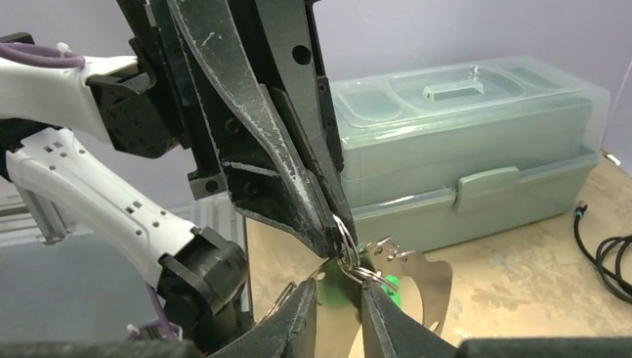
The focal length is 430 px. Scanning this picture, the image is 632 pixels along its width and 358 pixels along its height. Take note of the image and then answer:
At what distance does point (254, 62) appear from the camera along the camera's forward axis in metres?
0.17

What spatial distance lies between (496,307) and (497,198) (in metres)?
0.15

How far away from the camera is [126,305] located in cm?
57.3

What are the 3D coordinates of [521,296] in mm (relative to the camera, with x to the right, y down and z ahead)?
(273, 156, 537)

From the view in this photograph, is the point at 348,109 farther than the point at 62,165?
Yes

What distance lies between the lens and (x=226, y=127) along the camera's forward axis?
180mm

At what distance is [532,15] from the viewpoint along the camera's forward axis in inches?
26.80

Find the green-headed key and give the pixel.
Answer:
(396, 296)

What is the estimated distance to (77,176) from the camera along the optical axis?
0.44 metres

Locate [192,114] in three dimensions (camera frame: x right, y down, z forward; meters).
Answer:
(-0.056, -0.029, 0.199)

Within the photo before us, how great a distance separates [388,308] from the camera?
0.10 meters

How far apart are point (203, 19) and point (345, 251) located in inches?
4.00

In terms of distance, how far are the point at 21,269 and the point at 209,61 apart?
25.68 inches

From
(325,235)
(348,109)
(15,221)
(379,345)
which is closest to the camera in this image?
(379,345)

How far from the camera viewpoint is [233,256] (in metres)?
0.46

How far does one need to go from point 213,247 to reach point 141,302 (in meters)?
0.20

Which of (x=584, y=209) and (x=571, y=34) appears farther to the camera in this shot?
(x=571, y=34)

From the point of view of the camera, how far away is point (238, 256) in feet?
1.51
